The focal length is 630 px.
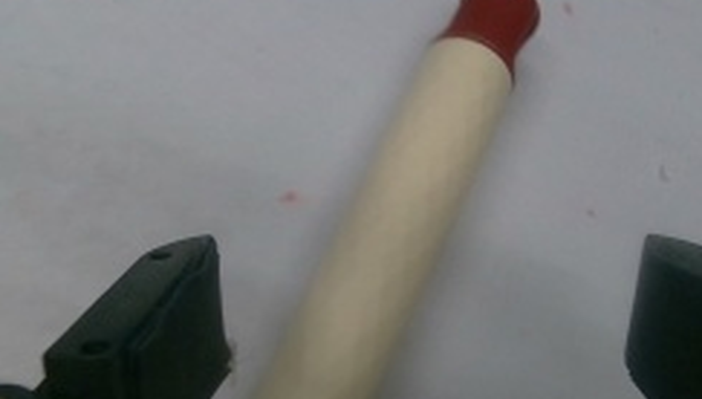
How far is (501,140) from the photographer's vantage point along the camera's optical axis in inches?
6.91

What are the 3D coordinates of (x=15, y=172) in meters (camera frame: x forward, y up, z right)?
(0.150, 0.006, -0.078)

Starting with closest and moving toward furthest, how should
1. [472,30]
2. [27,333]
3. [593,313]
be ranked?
[27,333] < [593,313] < [472,30]

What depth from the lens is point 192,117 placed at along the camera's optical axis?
0.542 feet

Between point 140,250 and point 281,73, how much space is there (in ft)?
0.209

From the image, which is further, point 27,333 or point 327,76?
point 327,76

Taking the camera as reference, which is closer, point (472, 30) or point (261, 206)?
point (261, 206)

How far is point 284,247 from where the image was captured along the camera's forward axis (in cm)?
14.9

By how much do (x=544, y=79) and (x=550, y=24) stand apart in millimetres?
25

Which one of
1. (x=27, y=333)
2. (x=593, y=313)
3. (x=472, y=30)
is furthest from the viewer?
(x=472, y=30)

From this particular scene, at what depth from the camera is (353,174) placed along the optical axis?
0.163m

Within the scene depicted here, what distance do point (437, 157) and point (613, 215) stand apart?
53 millimetres

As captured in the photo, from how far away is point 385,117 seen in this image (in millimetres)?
174

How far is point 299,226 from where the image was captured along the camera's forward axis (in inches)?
5.99

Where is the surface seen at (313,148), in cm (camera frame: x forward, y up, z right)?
(16.5, 1.3, -0.9)

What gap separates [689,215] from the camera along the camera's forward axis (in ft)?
0.560

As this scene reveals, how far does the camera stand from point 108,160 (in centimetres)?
15.5

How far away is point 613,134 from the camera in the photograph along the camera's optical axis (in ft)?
0.600

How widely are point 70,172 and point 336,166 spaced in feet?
0.208

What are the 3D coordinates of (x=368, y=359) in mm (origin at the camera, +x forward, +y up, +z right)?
(129, -34, 4)

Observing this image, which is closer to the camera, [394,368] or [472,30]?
[394,368]

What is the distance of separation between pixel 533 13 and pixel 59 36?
0.133 meters
